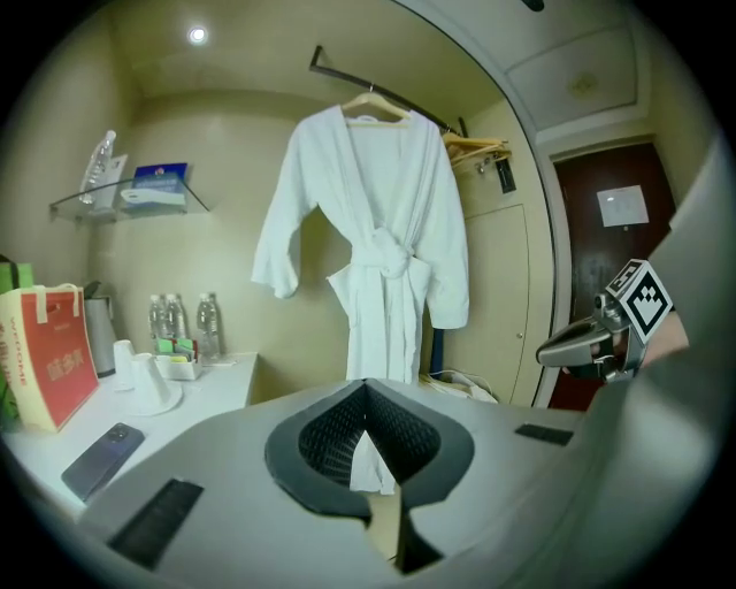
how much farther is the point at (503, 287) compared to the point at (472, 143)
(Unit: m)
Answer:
0.153m, approximately.
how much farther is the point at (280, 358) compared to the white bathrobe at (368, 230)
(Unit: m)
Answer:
0.188m, approximately.
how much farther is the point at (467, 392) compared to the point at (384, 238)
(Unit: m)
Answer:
0.244m, approximately.
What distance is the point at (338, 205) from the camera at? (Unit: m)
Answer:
0.411m.
